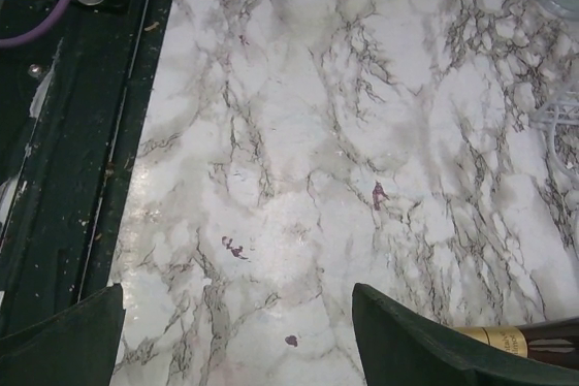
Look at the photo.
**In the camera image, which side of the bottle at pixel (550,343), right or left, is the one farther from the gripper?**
right

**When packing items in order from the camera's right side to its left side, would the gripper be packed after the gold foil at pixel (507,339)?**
yes

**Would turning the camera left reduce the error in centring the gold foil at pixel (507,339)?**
no

